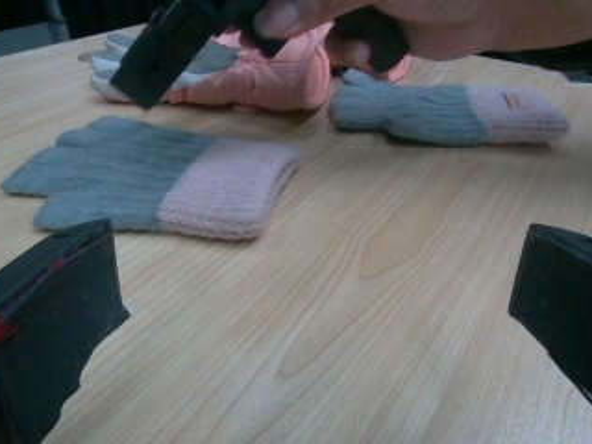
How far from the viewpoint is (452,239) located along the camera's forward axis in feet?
0.653

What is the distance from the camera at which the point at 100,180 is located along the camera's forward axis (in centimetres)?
21.7

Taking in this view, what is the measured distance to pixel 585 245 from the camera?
7.8cm

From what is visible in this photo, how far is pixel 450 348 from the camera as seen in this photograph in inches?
5.91

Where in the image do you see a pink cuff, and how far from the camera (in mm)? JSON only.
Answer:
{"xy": [228, 187], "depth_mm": 210}

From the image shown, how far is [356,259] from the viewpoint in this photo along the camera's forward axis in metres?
0.186

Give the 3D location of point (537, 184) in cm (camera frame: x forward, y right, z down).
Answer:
(24.1, 14.1, -2.2)

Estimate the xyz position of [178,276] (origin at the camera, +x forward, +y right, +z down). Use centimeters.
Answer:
(17.4, -5.2, 2.4)

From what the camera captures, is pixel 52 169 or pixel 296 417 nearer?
pixel 296 417

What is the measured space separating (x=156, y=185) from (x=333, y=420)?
14.7 cm

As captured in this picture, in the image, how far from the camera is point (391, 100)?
303 millimetres

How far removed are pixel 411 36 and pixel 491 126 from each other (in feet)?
0.307

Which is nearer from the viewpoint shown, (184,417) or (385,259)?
(184,417)

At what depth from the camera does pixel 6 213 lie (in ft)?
0.675

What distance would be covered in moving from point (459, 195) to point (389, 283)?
0.086 meters

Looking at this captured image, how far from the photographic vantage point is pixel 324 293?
0.169 m

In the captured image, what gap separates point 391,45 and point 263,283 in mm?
147

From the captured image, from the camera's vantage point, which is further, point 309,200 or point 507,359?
point 309,200
